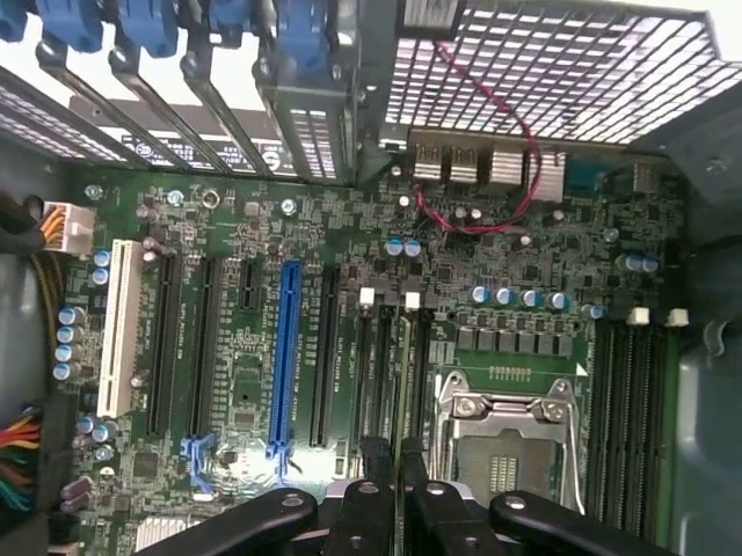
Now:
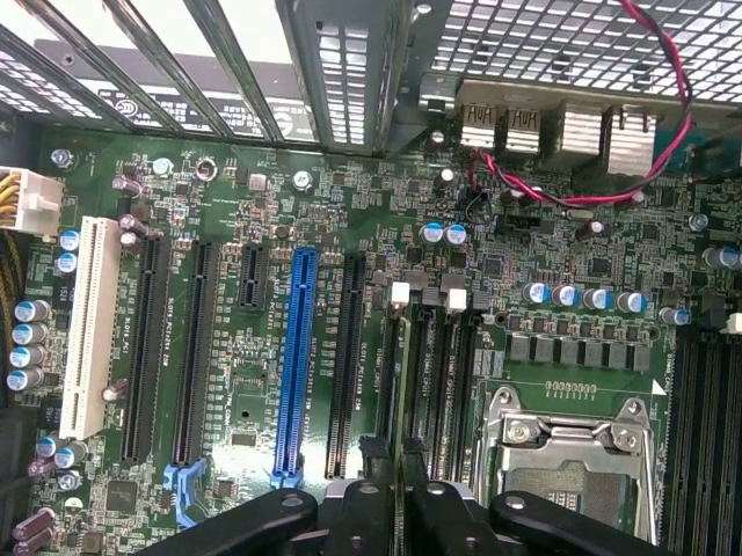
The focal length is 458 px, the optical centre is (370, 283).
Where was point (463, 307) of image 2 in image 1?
[417, 307]
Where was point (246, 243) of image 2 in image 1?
[243, 258]
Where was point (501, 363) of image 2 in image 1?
[452, 352]
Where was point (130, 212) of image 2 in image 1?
[149, 235]
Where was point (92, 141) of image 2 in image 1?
[117, 178]
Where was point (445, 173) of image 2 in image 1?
[402, 199]
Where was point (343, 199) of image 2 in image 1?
[322, 221]
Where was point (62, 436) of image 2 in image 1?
[99, 415]
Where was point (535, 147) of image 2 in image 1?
[473, 178]
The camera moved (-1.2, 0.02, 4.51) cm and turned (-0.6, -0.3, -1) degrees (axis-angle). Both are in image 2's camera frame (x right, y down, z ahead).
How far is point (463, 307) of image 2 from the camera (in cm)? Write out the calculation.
Match in image 1: (417, 307)
Lens distortion: small
Without the rotation = (417, 307) rotated by (0.6, 0.3, 1) degrees = (419, 303)
Shift in x = 419 - 463 = -44 px
Pixels from centre = 419 - 370 = 49 px
Depth = (focal length * move right - pixels from centre * move ahead) / shift = (458 * (-1.2) - 49 * 4.51) / (-44) = (-549.6 - 220.99) / (-44) = -770.59 / (-44) = 17.5 cm
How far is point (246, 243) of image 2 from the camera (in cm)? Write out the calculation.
Match in image 1: (243, 258)
Lens distortion: small
Without the rotation = (243, 258) rotated by (0.6, 0.3, 1) degrees = (246, 251)
Shift in y = 251 - 243 = 8 px, too small to triangulate
Depth by eye ~ 19.0 cm
